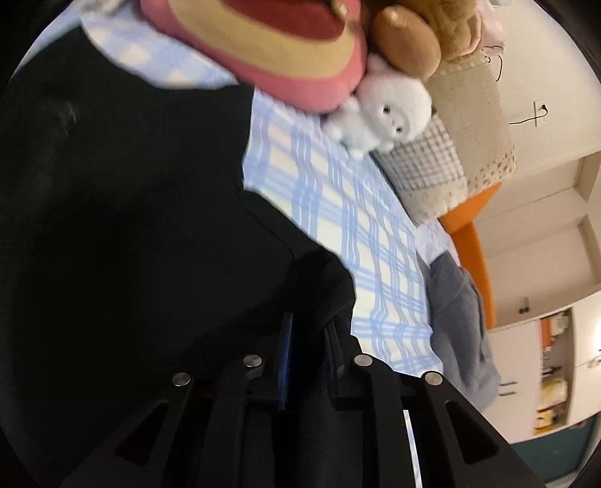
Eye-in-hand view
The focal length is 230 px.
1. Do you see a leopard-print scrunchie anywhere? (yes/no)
No.
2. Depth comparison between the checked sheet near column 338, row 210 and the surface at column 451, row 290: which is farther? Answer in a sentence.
It's the surface at column 451, row 290.
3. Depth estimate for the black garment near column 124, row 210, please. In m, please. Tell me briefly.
Close to 0.086m.
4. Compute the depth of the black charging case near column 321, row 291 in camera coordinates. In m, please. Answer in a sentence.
This image doesn't seem to have a black charging case in it.
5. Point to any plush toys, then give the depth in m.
column 391, row 113, 0.253m
